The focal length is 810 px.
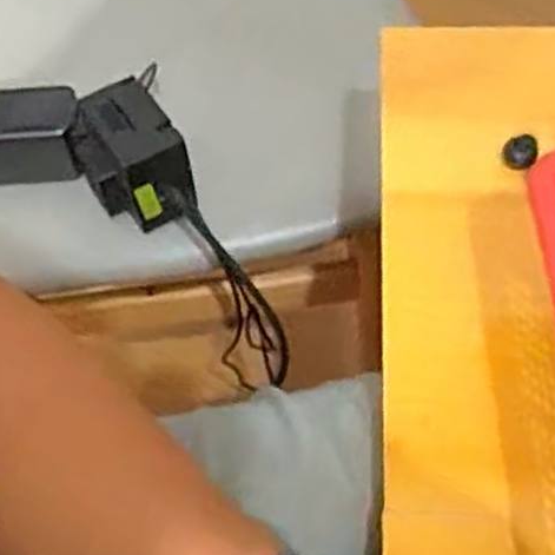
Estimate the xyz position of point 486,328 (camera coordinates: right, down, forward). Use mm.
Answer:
(98, 24, 381)

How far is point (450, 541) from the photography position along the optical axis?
1.075 ft

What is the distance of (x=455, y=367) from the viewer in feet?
1.21

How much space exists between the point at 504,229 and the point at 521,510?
0.469ft

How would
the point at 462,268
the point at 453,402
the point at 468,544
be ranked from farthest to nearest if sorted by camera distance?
the point at 462,268
the point at 453,402
the point at 468,544

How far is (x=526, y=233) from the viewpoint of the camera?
15.97 inches

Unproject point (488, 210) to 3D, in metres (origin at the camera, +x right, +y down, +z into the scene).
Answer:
(0.109, -0.035, 0.418)

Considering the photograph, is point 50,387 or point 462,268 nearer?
point 50,387

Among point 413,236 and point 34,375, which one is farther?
point 413,236

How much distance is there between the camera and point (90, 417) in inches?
11.12

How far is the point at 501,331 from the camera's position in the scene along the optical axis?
1.242 ft

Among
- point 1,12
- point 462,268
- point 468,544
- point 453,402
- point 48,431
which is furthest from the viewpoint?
point 1,12

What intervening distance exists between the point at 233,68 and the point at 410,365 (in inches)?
16.00

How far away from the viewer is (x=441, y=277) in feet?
1.31

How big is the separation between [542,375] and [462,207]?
0.10 meters

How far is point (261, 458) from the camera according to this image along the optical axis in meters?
0.37

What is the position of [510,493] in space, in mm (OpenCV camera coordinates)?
(96, 89, 337)

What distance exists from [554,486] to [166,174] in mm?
320

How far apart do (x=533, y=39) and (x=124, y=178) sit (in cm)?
26.8

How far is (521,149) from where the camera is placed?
0.42 m

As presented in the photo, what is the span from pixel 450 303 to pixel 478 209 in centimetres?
6.0

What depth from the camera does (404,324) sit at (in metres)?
0.39

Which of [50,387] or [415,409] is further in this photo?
[415,409]
